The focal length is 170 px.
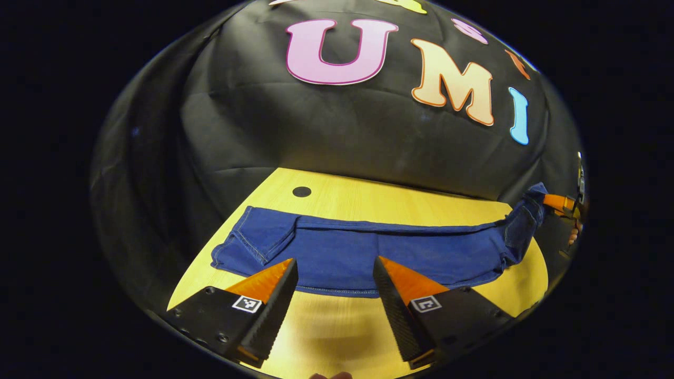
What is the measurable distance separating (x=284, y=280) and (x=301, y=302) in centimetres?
15.6

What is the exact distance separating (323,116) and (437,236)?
0.47m

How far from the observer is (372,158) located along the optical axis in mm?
504

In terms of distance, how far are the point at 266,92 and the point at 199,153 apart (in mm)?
385

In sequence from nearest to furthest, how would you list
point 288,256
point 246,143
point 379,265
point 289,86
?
1. point 379,265
2. point 288,256
3. point 289,86
4. point 246,143

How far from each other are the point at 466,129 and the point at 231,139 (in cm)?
79.0

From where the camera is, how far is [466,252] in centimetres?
28.7

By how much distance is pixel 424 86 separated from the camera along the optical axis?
1.059 ft

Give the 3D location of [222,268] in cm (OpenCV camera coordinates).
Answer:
(-19.8, 14.8, 21.3)

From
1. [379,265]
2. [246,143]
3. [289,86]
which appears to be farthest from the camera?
[246,143]

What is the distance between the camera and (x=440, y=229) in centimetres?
32.6

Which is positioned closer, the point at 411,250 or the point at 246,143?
the point at 411,250

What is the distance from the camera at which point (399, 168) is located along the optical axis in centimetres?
51.1

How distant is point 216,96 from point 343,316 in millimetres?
777

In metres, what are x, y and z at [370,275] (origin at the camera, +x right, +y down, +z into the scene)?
(0.058, 0.159, 0.253)

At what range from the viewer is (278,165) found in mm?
569

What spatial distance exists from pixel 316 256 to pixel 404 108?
459 mm

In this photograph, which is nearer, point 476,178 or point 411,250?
point 411,250

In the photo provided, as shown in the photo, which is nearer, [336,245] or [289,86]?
[336,245]

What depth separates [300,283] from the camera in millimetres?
225

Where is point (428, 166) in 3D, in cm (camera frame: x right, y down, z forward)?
(29.8, -9.7, 48.3)

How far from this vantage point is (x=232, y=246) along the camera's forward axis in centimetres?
25.2

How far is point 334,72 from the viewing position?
13.40 inches
